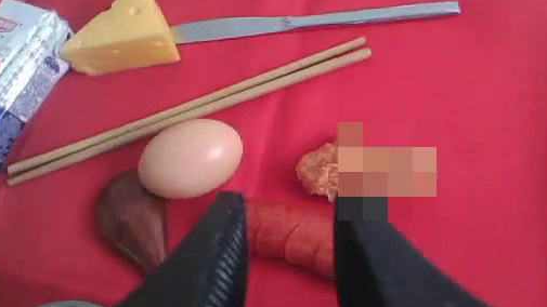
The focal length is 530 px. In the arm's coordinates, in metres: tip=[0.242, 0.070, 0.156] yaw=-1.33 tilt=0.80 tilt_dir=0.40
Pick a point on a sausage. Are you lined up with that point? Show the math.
Sausage: pixel (300, 234)
Where the gripper would land if it went straight down: (332, 285)
Offset right in the picture ≈ -0.014 m
Offset up in the picture ≈ 0.023 m
Picture right, in the arm's axes = (cos(yaw), sin(yaw)) = (cos(-1.33), sin(-1.33)) = (0.238, -0.971)
Picture up, in the arm's axes = (-sin(yaw), cos(yaw)) = (0.971, 0.238)
Move = offset right × picture right + offset up × picture up = -0.014 × (0.238, -0.971) + 0.023 × (0.971, 0.238) = (0.019, 0.019) m
Goal = tip + move = (0.242, 0.070) + (0.019, 0.019) = (0.261, 0.089) m
Distance to move = √(0.019² + 0.019²) = 0.027 m
Lined up (within 0.02 m)? 0.027 ≥ 0.02, so no
